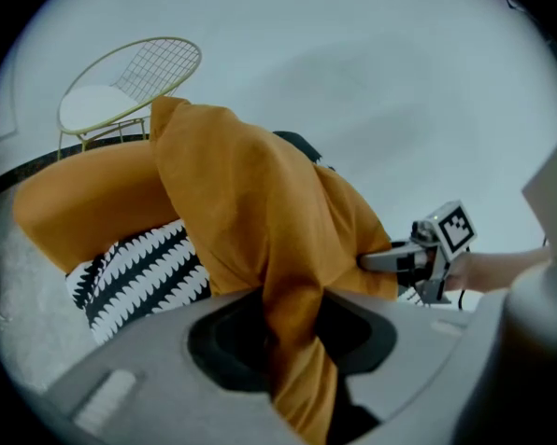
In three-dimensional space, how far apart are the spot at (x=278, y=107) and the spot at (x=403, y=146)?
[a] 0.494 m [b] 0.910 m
[a] 0.494 m
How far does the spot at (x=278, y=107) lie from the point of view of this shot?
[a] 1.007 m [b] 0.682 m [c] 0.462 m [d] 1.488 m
[c] 0.462 m
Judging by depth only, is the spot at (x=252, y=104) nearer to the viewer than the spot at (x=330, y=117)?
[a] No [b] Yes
[a] No
